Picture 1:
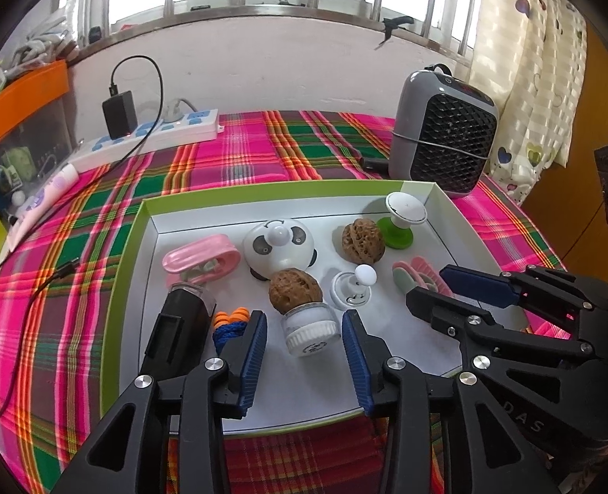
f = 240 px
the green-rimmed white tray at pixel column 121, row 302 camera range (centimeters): 10
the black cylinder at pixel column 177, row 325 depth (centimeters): 10
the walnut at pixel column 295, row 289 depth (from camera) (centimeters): 12
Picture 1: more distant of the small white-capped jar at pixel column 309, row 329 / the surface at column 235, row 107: surface at column 235, row 107
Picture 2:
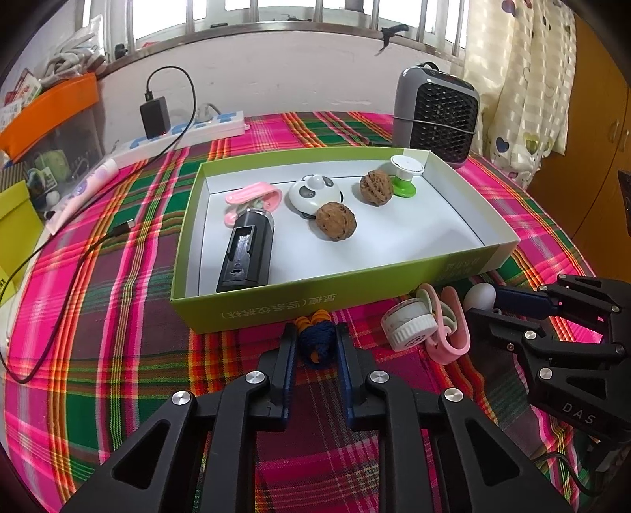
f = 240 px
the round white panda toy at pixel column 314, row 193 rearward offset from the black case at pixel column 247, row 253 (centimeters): 5
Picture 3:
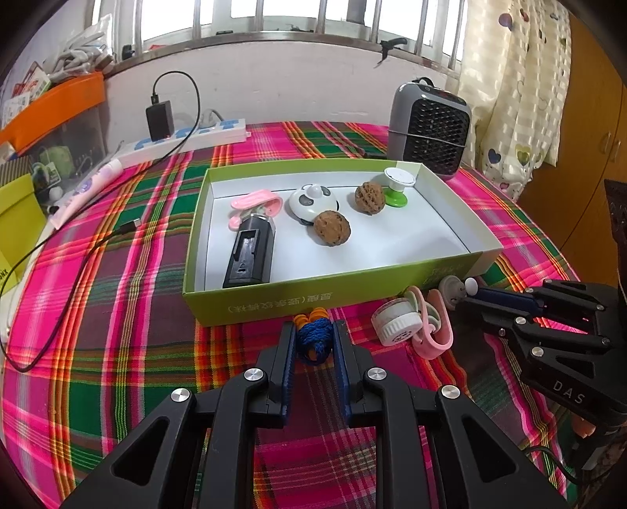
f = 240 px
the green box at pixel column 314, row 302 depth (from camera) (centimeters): 14
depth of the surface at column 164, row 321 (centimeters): 13
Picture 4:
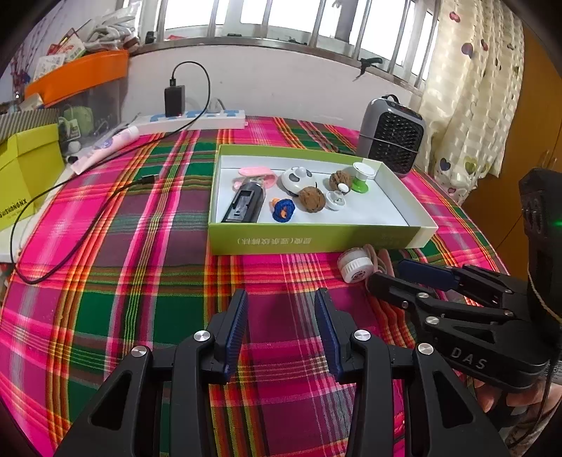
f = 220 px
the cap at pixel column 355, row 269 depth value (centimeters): 16
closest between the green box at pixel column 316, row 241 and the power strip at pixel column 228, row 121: green box
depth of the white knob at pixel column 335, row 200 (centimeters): 23
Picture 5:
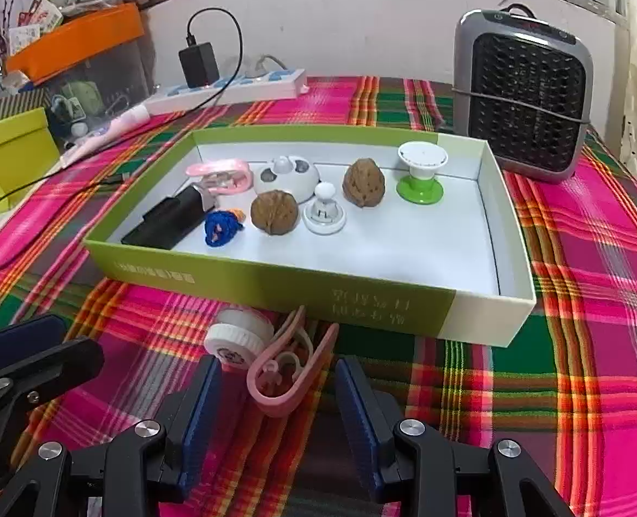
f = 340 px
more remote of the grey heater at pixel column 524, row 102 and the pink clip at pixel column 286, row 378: grey heater
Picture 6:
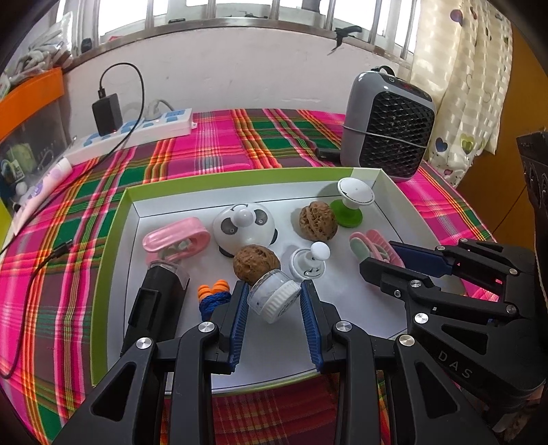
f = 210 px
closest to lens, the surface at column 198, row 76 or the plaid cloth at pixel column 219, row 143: plaid cloth at pixel column 219, row 143
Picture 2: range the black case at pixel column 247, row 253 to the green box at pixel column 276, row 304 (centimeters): 4
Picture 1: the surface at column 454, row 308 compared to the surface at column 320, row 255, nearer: surface at column 454, row 308
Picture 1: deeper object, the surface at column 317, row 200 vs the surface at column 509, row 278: surface at column 317, row 200
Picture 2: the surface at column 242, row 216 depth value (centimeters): 16
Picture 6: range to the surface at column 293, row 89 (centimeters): 42
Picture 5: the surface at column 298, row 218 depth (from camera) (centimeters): 21
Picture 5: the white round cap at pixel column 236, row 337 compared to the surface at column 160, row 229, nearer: white round cap at pixel column 236, row 337
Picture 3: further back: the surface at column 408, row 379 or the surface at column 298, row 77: surface at column 298, row 77
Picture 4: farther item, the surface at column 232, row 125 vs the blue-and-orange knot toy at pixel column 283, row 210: surface at column 232, row 125
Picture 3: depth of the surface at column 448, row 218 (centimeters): 22
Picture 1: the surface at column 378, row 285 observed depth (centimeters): 16
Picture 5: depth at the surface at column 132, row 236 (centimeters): 18
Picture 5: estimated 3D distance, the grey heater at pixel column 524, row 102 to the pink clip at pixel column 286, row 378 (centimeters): 25
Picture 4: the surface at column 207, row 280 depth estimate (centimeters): 15
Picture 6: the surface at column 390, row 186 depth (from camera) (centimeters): 18
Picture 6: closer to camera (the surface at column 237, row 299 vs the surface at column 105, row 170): surface at column 237, row 299
